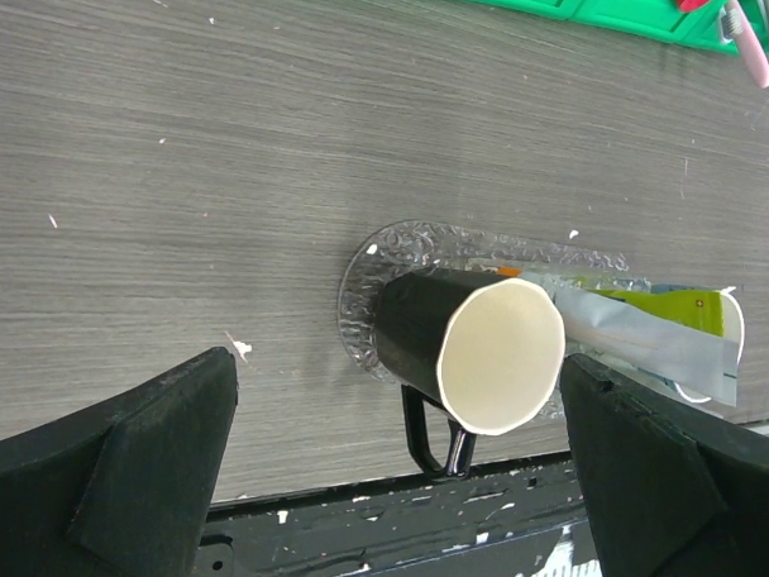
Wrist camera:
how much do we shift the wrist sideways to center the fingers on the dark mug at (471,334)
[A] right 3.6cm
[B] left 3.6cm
A
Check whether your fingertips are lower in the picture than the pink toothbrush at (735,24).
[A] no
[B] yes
B
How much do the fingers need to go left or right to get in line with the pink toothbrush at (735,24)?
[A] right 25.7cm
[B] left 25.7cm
A
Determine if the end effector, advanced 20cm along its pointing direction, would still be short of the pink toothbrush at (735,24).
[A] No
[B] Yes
B
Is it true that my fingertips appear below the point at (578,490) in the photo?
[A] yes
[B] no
B
